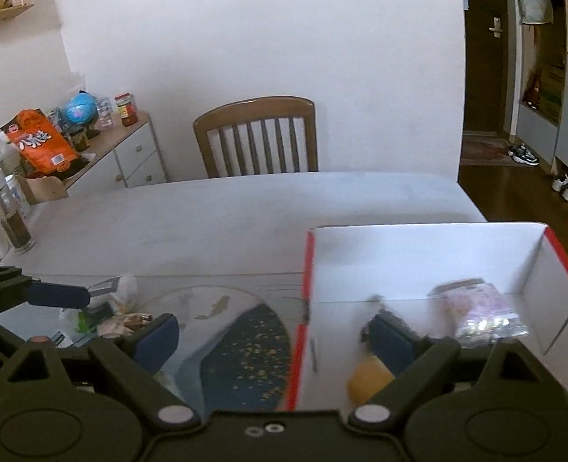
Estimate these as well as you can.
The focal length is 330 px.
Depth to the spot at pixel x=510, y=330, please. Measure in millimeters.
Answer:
274 millimeters.
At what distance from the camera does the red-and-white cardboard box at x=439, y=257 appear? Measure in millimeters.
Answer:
342 millimeters.
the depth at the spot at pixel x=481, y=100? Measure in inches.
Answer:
96.5 inches.
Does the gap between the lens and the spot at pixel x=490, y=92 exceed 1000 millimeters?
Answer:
Yes.
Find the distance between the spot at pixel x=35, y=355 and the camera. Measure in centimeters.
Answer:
6.5 centimeters.
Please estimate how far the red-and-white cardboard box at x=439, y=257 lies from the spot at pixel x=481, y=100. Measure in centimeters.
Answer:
291.6 centimeters.
